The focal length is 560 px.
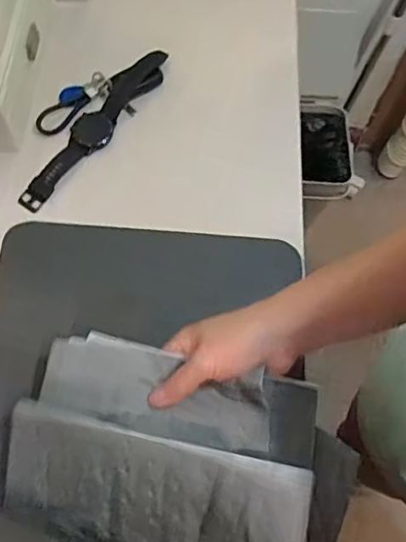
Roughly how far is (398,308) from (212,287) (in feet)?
0.72

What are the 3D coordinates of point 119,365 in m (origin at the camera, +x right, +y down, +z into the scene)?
(-0.069, 0.076, 0.454)

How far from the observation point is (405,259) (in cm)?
40.7

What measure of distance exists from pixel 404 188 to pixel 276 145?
2.571ft

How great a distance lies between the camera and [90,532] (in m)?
0.41

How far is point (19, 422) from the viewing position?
1.454 feet

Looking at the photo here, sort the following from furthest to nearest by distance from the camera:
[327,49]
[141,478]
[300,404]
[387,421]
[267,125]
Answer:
[327,49]
[267,125]
[387,421]
[300,404]
[141,478]

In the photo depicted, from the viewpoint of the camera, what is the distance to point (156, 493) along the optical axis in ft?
1.27

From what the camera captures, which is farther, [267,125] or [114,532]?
[267,125]

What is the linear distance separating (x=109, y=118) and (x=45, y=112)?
2.88 inches

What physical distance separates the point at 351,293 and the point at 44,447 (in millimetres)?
258

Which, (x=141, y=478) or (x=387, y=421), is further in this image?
(x=387, y=421)

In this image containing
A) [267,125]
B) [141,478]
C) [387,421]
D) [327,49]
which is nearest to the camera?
[141,478]

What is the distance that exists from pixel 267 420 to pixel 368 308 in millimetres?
114

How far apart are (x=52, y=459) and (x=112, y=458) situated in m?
0.06

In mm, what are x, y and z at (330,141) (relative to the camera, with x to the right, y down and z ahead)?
(252, -264, 1149)

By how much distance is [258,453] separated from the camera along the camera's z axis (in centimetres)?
43.4

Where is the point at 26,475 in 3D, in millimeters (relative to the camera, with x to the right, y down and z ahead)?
(-141, 160, 442)

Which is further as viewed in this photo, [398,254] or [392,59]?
[392,59]

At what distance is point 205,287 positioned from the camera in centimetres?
59.5

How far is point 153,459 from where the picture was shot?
0.38 m

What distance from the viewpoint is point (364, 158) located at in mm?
1496

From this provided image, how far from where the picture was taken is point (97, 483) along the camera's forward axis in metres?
0.41
